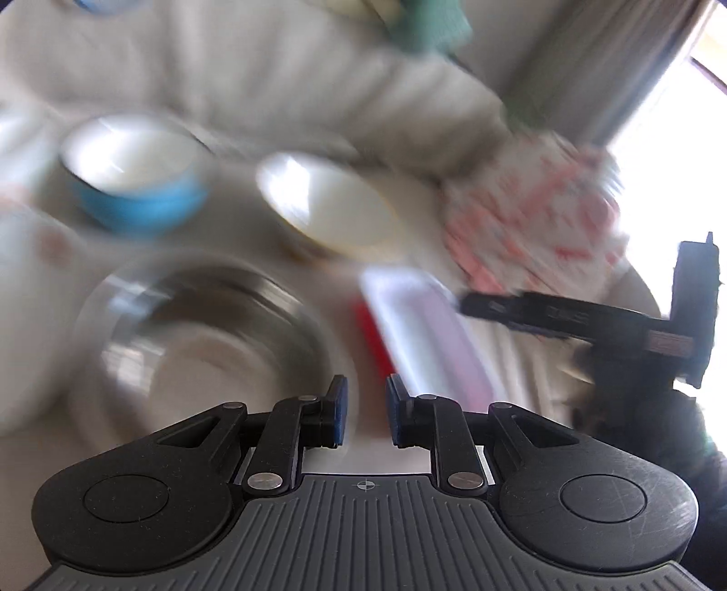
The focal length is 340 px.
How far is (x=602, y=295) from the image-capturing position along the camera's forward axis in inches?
21.08

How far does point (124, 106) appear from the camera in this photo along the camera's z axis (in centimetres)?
34.4

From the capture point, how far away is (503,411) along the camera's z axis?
0.290 feet

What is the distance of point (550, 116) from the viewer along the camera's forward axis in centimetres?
81.8

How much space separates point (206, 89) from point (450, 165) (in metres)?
0.547

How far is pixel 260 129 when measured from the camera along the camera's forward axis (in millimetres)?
511

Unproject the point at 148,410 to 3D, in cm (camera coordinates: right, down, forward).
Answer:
(-14.7, 7.5, 18.9)

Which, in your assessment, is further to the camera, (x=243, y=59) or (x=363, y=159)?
(x=363, y=159)

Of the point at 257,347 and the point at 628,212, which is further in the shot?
the point at 628,212

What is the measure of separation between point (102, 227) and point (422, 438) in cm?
32.3

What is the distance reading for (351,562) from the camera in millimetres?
41

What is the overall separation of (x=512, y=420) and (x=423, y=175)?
71.9 centimetres

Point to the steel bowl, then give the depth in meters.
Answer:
[205,346], 0.238 meters

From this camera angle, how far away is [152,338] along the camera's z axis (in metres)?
0.218

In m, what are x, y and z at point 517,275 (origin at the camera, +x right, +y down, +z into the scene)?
(0.256, -0.042, 0.530)

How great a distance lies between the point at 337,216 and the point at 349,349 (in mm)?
169

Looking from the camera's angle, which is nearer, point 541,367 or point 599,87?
point 541,367

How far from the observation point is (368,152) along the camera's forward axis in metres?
0.641
